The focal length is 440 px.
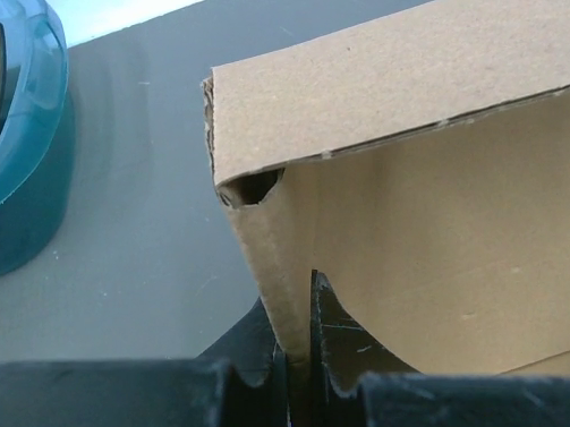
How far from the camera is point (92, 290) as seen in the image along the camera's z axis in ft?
0.946

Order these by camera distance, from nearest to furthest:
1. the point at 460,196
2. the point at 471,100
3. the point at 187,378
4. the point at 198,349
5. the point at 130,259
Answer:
the point at 187,378 < the point at 471,100 < the point at 460,196 < the point at 198,349 < the point at 130,259

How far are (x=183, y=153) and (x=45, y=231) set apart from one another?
11.0 cm

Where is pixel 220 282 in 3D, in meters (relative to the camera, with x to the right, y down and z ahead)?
(-0.039, 0.042, 0.272)

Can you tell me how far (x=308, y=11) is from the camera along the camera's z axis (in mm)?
392

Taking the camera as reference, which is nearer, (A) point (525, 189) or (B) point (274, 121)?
(B) point (274, 121)

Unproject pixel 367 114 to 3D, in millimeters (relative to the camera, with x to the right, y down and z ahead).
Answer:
(15, -18, 81)

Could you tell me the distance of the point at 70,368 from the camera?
0.114ft

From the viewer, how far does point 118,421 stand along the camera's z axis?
31mm

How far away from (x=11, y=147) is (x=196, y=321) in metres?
0.142

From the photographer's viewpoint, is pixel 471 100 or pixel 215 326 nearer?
pixel 471 100

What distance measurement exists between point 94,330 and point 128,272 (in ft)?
0.133

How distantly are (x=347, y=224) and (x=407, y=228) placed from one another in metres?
0.022

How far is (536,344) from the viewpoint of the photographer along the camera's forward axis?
0.596ft

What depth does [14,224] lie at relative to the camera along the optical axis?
0.939ft

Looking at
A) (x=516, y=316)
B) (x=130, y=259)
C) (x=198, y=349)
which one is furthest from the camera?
(x=130, y=259)

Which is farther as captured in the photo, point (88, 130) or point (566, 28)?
point (88, 130)

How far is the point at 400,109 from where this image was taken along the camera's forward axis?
80 millimetres

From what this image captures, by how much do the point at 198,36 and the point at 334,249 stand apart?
321 mm

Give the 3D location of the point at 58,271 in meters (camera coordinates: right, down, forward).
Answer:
(-0.153, 0.039, 0.302)

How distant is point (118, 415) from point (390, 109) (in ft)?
0.220

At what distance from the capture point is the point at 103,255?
30.1 cm

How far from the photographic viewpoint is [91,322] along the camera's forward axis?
0.276 metres
